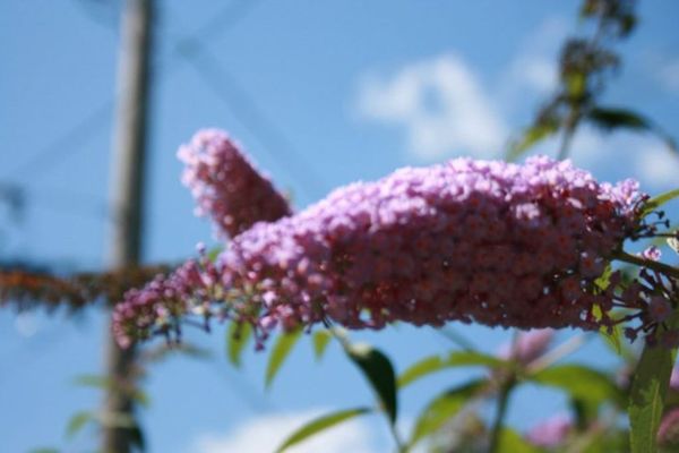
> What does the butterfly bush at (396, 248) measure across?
approximately 53 millimeters
